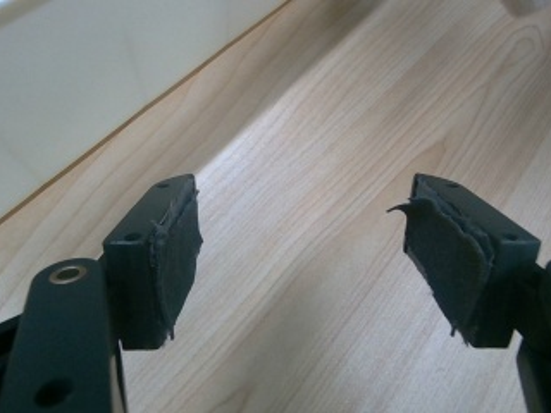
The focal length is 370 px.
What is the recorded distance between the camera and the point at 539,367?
0.065 metres

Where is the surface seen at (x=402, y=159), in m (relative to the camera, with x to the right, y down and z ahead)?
(0.060, -0.022, 0.177)

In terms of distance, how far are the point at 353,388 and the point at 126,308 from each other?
3.61 inches

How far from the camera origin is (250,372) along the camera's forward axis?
131mm

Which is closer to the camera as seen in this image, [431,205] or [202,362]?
[431,205]

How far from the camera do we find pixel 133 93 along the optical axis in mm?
164

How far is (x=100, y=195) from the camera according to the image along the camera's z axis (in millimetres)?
158

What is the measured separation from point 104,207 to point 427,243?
5.00 inches

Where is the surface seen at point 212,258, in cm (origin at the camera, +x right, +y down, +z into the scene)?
(-2.5, 2.1, 14.9)

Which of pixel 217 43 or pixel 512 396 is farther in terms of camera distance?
pixel 217 43

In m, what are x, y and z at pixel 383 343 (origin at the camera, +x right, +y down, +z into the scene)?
(0.040, 0.051, 0.138)

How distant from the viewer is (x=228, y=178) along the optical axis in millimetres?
166

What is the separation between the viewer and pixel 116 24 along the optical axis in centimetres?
13.2

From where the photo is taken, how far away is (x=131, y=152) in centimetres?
16.9

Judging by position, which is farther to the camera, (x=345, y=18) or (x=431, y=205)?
(x=345, y=18)

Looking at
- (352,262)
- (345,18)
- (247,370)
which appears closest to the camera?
(247,370)

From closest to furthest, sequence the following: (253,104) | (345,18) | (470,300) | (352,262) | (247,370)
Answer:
1. (470,300)
2. (247,370)
3. (352,262)
4. (253,104)
5. (345,18)

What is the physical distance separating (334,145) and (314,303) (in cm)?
7.6

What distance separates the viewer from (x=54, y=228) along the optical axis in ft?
0.494

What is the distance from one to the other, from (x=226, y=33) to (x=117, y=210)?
0.106 m

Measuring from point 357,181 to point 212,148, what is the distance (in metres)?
0.068

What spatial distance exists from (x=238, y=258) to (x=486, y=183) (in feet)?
0.395

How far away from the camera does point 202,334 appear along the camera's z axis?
0.445ft
